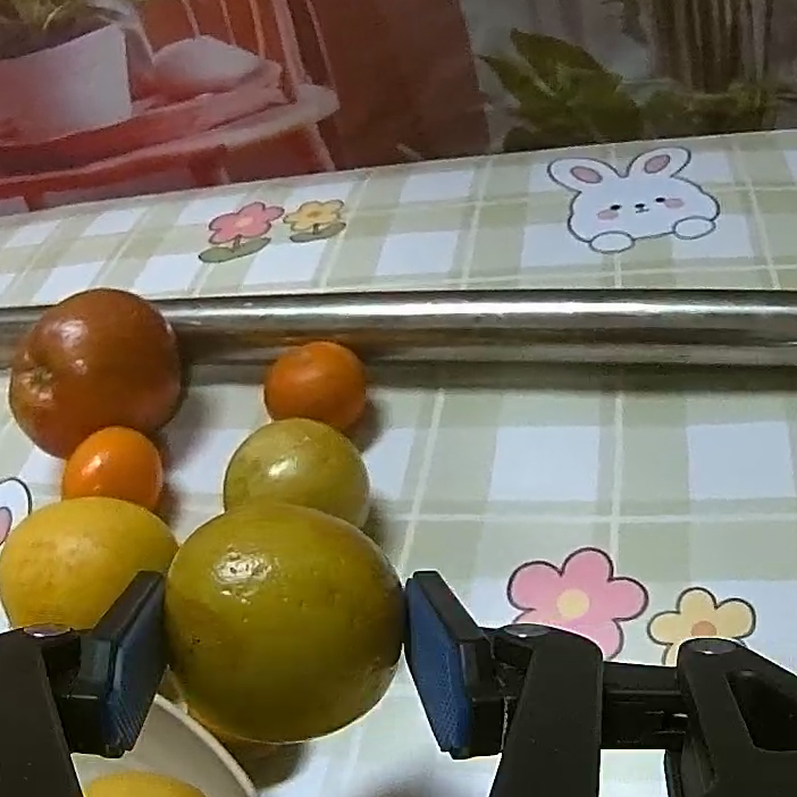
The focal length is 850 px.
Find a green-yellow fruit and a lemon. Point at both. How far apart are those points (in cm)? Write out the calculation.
Green-yellow fruit: pixel (279, 602), depth: about 12.6 cm
Lemon: pixel (72, 555), depth: about 24.1 cm
Gap across the image: about 6.5 cm
Depth gap = 24.1 - 12.6 = 11.5 cm
Distance = sqrt(gap across the image^2 + depth gap^2) = sqrt(6.5^2 + 11.5^2) = 13.2 cm
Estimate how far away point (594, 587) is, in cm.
23.5
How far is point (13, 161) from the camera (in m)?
0.72
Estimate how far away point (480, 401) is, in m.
0.30
